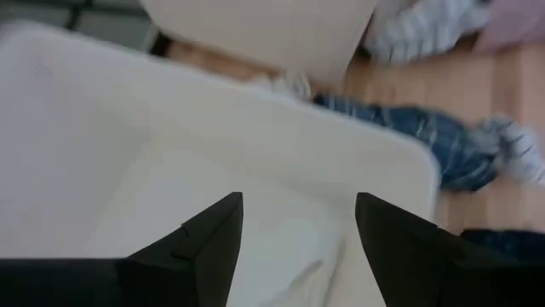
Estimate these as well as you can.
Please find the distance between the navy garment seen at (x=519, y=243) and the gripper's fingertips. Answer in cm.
35.3 cm

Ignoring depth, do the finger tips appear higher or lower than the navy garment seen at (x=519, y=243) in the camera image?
higher

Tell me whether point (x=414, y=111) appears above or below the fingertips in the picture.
above

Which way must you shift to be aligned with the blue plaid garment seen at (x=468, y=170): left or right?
right

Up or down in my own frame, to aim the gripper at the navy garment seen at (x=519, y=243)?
down

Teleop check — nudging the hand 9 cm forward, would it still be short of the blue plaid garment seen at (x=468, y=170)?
yes

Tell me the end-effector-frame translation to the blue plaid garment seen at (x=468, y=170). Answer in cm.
right 21.7 cm, then down 7.0 cm, then forward 20.1 cm

